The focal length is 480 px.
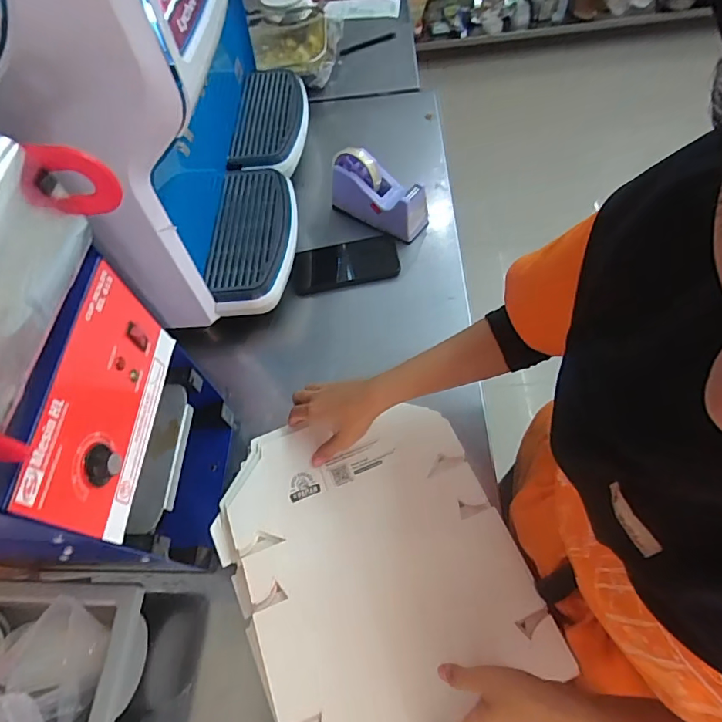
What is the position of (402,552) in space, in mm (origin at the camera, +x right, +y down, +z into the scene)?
(47, 220, 556)

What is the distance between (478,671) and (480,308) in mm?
2279

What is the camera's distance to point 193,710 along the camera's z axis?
0.514 m

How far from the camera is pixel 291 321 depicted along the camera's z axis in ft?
2.506

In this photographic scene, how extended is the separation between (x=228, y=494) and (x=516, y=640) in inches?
14.15

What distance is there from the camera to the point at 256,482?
598mm

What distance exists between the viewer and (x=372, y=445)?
611 millimetres

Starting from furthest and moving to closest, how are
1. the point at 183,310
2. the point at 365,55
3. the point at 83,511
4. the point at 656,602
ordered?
the point at 365,55 → the point at 183,310 → the point at 83,511 → the point at 656,602

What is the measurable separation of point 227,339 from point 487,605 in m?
0.521

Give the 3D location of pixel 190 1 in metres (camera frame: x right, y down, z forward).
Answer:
(-0.142, -0.300, 0.405)

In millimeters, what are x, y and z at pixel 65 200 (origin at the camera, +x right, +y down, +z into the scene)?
(-174, -95, 285)

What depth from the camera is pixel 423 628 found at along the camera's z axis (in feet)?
1.697

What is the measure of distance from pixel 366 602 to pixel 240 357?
412mm

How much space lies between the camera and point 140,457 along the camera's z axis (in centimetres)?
42.4

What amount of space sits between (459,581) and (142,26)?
0.586 m

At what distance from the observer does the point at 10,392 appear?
0.253 metres

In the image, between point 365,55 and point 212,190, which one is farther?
point 365,55

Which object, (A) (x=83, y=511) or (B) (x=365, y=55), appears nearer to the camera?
(A) (x=83, y=511)

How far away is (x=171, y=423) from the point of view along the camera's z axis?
0.516 m

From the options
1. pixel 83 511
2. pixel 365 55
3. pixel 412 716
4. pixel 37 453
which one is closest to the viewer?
pixel 37 453

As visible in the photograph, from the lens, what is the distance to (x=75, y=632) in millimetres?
523

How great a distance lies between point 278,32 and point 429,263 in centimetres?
68.2

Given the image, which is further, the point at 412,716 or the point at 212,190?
the point at 212,190
